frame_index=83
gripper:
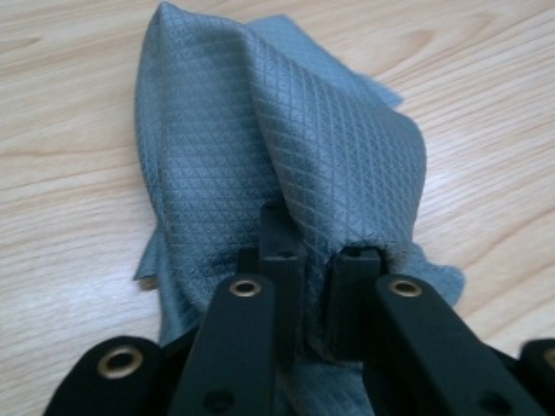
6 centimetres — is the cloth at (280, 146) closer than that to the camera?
No.
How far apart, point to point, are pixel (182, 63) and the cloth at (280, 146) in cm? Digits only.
4.1
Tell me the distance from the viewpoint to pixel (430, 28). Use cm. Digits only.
17.9
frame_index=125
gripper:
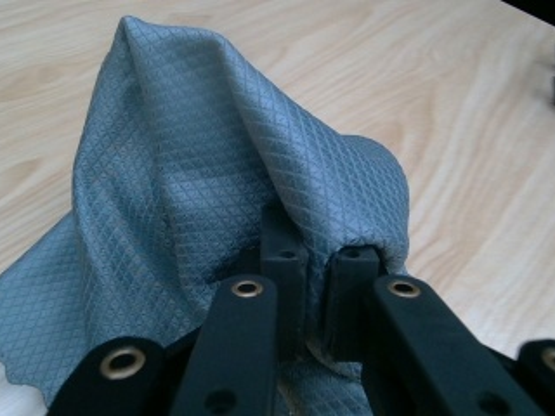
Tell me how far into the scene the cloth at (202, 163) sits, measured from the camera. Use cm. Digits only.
9.9
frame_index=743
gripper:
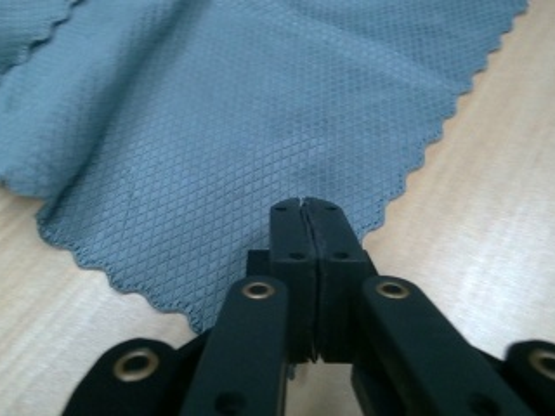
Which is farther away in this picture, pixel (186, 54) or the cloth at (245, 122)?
pixel (186, 54)
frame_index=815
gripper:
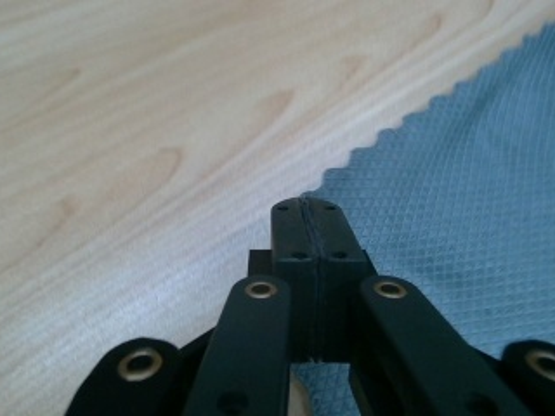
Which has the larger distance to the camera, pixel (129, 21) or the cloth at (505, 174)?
pixel (129, 21)
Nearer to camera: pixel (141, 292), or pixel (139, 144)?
pixel (141, 292)
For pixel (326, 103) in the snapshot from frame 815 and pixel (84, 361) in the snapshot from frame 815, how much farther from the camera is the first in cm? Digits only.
4.5
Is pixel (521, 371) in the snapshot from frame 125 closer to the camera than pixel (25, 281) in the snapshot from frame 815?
Yes.
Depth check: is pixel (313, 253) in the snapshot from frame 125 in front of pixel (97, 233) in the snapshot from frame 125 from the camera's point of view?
Yes.
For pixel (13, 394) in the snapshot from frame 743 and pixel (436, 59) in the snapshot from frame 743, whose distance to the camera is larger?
pixel (436, 59) in the snapshot from frame 743
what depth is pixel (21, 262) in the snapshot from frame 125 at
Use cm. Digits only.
12.9
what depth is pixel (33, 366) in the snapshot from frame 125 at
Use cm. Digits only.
10.6
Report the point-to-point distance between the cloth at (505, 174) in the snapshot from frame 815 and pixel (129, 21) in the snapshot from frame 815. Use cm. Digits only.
17.1
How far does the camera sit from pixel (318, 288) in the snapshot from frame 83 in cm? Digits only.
8.2
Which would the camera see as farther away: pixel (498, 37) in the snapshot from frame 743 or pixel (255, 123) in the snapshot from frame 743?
pixel (498, 37) in the snapshot from frame 743
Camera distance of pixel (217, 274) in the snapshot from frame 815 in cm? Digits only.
11.8
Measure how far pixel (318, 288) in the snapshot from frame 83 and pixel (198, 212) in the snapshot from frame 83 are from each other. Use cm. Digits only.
3.5
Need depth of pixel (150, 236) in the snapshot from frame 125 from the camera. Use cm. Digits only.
11.8
